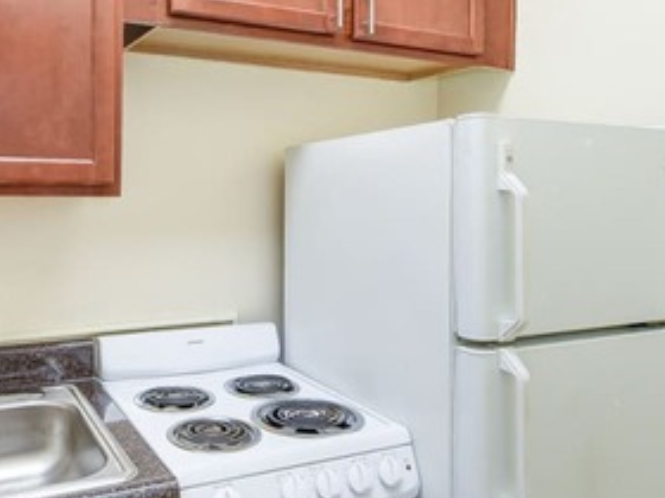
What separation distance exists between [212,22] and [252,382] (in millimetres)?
1000

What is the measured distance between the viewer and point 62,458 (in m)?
1.53

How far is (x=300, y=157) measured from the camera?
6.21ft

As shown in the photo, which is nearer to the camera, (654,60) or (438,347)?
(438,347)

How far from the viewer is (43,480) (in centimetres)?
148

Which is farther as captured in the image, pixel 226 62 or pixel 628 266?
pixel 226 62

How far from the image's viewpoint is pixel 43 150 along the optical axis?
1278 mm

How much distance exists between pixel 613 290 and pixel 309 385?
0.80m

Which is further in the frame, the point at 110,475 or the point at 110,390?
the point at 110,390

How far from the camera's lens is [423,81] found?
2392 millimetres

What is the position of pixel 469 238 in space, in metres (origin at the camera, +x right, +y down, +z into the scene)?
(0.26, -0.03, 1.39)

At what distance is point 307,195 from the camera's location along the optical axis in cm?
187

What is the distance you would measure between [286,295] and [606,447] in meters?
0.90

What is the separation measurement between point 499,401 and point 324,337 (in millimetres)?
559

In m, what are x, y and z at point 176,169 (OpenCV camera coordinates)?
(-0.48, -0.25, 1.88)

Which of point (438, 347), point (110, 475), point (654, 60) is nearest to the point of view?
point (110, 475)

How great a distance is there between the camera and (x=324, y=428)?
5.12 ft

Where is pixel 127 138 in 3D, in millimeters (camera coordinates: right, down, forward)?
(-605, -325, 1767)

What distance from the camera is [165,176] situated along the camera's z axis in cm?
186

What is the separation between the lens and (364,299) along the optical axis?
5.50 feet

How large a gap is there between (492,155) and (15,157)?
3.25 feet

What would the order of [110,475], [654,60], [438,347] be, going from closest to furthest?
1. [110,475]
2. [438,347]
3. [654,60]

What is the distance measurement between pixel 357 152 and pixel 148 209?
65cm
